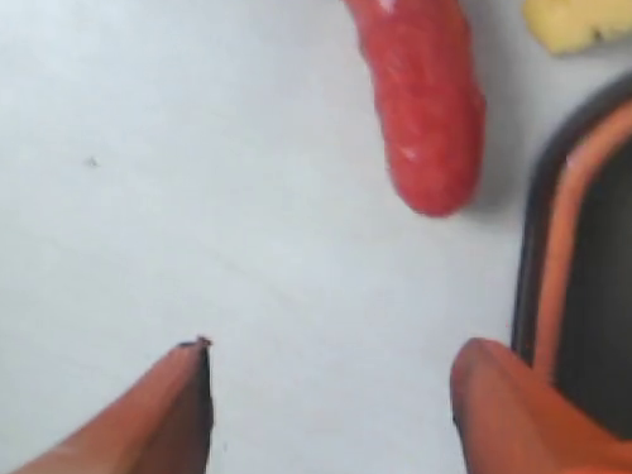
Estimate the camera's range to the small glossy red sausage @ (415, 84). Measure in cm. 14.8 centimetres.
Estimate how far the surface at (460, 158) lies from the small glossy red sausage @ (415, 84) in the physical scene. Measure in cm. 2.1 centimetres.
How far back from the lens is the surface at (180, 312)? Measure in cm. 21.5 centimetres.
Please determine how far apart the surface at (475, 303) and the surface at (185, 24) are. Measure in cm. 12.2 centimetres.
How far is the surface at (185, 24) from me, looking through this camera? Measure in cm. 18.8 centimetres.
